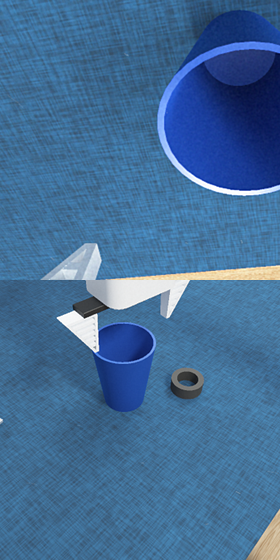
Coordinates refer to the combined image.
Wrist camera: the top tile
Point <60, 252> or the cup at <247, 109>: which one is farther away from the camera?
point <60, 252>
Distance of the cup at <247, 109> relative to point <198, 4>? In m, please. Round it. Just the number.
0.08
distance camera point <126, 34>
In m, please. Round it. Just the number.
0.24
